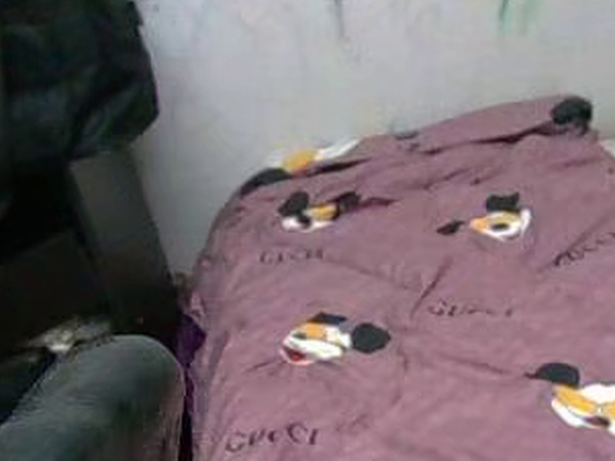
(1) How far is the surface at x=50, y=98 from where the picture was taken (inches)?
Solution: Around 40.1 in
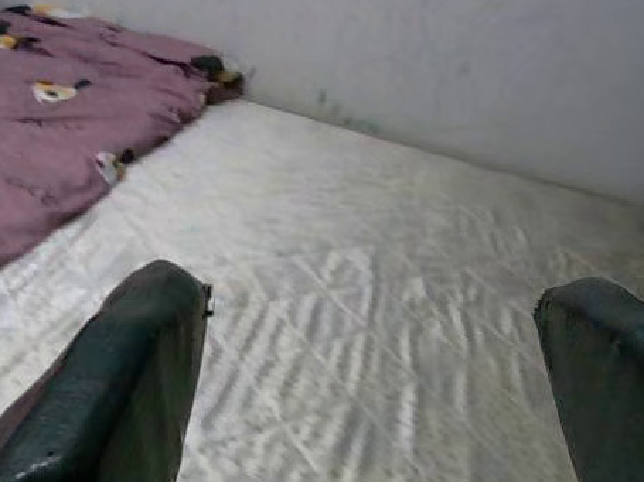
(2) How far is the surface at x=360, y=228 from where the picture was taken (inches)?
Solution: Around 39.8 in
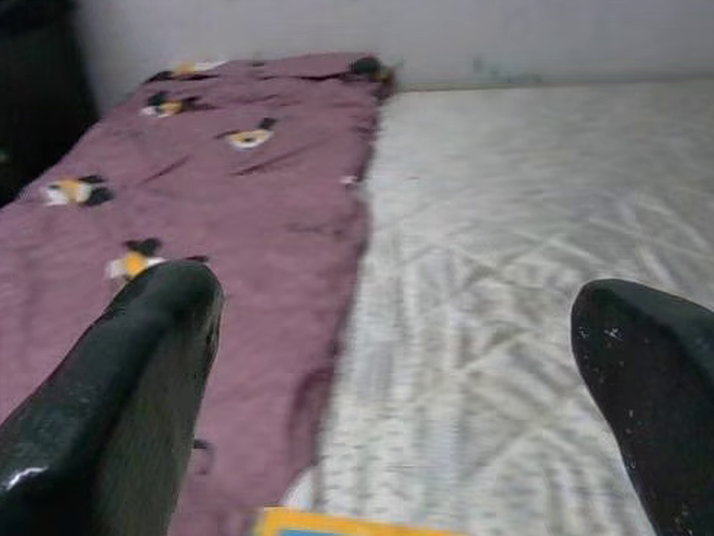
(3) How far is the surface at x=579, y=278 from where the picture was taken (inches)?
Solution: Around 28.3 in
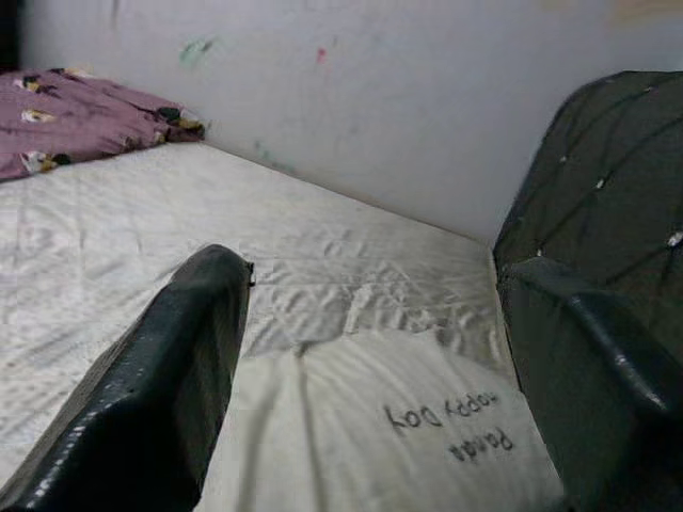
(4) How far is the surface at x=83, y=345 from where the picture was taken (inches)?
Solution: Around 23.4 in
